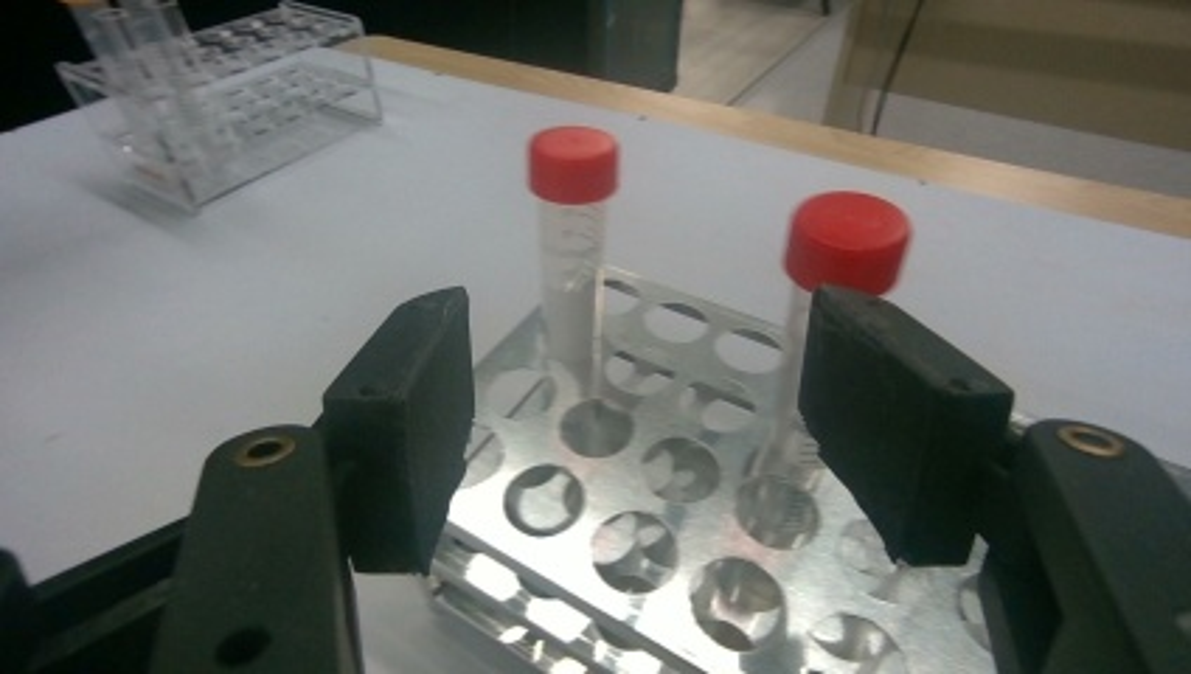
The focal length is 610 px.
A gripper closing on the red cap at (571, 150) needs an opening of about 0.020 metres.
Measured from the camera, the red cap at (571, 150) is 0.136 metres away.
